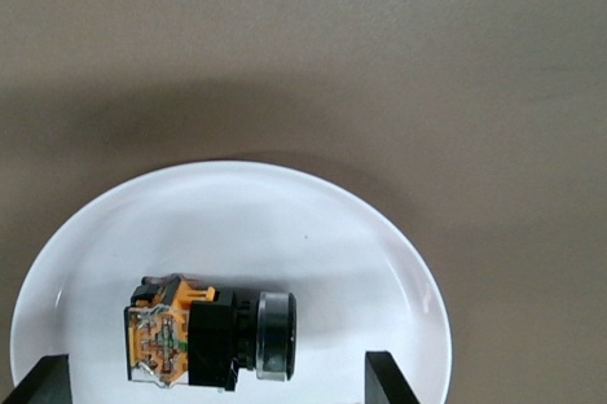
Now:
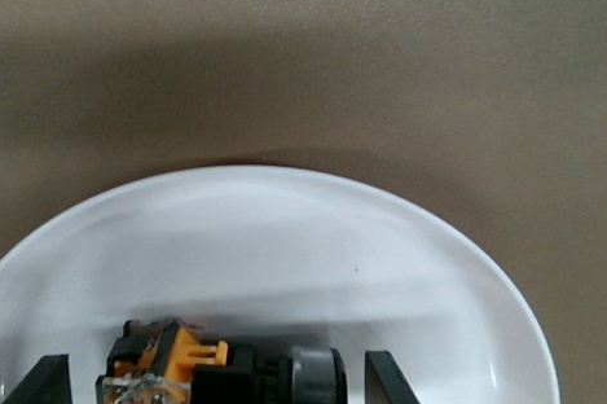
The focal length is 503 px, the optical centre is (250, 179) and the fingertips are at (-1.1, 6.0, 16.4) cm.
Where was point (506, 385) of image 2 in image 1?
[418, 323]
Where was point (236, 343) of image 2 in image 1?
[220, 288]
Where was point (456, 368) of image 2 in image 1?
[381, 309]
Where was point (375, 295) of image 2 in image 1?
[320, 255]
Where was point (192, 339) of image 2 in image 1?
[189, 287]
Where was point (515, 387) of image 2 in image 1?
[425, 325]
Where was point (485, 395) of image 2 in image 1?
[404, 330]
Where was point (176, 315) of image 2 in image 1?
[179, 271]
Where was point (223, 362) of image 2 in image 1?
[211, 299]
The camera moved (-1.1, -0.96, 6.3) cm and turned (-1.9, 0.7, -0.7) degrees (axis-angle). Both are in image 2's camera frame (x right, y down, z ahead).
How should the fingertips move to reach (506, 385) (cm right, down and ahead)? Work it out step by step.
Same point in image 1: (418, 323)
Lens distortion: small
With the camera's turn undone = (418, 323) rotated by (1.9, -0.7, 0.7) degrees = (408, 307)
Disparity in x = 408 − 506 = -98 px
Pixels from centre = 408 − 250 = 158 px
Depth = (focal length × move right − pixels from centre × move ahead) / disparity = (503 × (-1.1) − 158 × 6.3) / (-98) = (-553.3 − 995.4) / (-98) = -1548.7 / (-98) = 15.8 cm
Right of the camera ≈ 8.2 cm
Down from the camera ≈ 6.6 cm
From the fingertips = (right, down, depth) − fingertips = (8.2, 6.6, 15.8) − (-1.1, 6.0, 16.4) = (9.3, 0.6, -0.6) cm
Between the fingers? no
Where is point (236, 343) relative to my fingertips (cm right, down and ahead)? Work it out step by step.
Same point in image 1: (220, 288)
Lens distortion: small
With the camera's turn undone = (220, 288) rotated by (1.9, -0.7, 0.7) degrees = (213, 270)
Disparity in y = 270 − 343 = -73 px
Pixels from centre = 270 − 179 = 91 px
Depth = (focal length × move down − pixels from centre × move ahead) / disparity = (503 × (-0.96) − 91 × 6.3) / (-73) = (-482.88 − 573.3) / (-73) = -1056.18 / (-73) = 14.5 cm
Right of the camera = (x − centre x) × depth / focal length = (236 − 250) × 14.5 / 503 = -0.4 cm
Down from the camera = (y − centre y) × depth / focal length = (343 − 179) × 14.5 / 503 = 4.7 cm
From the fingertips = (right, down, depth) − fingertips = (-0.4, 4.7, 14.5) − (-1.1, 6.0, 16.4) = (0.7, -1.3, -1.9) cm
Between the fingers? maybe
